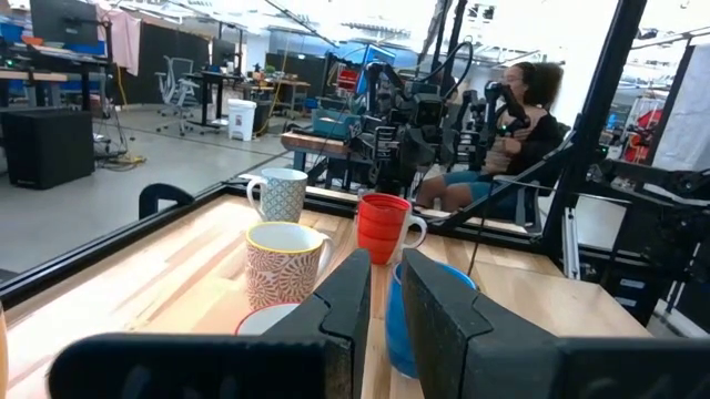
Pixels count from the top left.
### how far is the patterned mug at (284, 264) in front of gripper along the direction its pointing
Round it.
around 23 cm

### Looking at the gripper, is the patterned mug at (284, 264) off to its left or its right?
left

